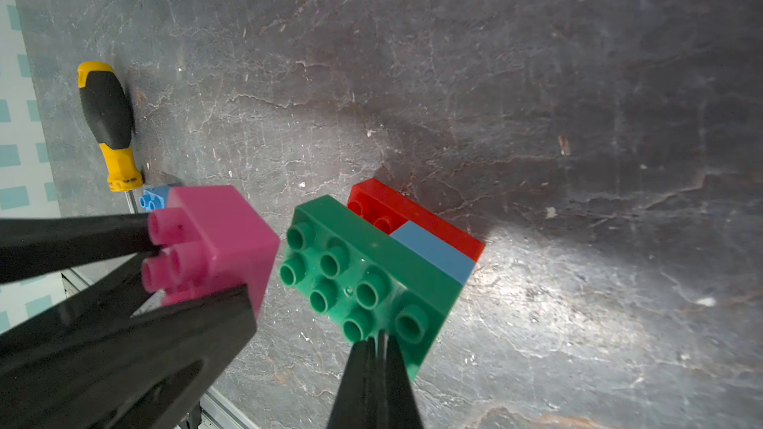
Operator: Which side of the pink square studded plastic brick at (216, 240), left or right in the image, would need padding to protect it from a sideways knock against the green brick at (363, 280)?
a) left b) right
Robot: b) right
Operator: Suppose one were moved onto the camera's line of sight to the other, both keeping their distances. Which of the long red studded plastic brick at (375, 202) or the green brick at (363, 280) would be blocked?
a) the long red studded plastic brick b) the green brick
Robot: a) the long red studded plastic brick
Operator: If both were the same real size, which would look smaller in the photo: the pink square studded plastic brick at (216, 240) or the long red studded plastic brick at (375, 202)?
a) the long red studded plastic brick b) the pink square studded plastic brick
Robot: a) the long red studded plastic brick
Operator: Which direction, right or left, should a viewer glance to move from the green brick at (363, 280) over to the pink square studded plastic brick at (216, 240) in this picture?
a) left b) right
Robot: a) left
